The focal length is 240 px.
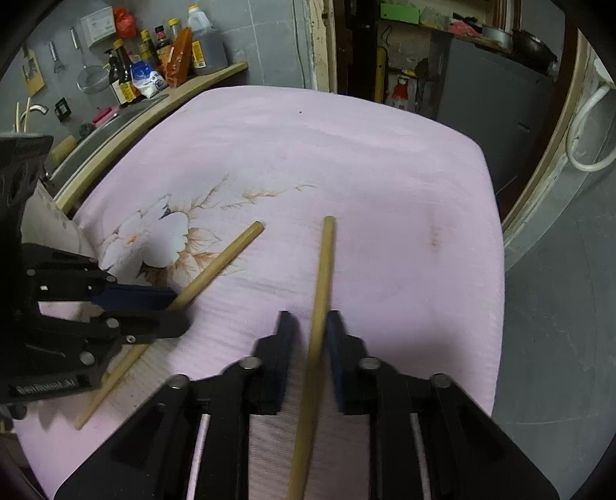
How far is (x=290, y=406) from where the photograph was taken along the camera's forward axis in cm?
9.9

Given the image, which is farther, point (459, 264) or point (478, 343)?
point (459, 264)

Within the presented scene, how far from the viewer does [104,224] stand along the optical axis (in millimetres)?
191

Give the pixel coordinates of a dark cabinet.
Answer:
(501,89)

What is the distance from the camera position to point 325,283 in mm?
130

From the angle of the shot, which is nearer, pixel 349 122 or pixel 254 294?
pixel 254 294

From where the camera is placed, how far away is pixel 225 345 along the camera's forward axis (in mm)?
120

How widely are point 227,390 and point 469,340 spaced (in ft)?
0.399

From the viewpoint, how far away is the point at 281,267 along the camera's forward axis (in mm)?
143

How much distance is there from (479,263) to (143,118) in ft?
2.034

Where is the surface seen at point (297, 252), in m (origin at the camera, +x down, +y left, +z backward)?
(-0.003, 0.005, -0.147)

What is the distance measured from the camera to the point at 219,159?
0.680 feet

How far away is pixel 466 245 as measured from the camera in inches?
5.31

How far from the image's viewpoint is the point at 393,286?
126mm

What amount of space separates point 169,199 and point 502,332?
11.10 inches

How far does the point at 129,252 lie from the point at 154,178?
10.0cm

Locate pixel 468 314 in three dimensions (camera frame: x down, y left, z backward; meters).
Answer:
(0.033, -0.094, -0.110)
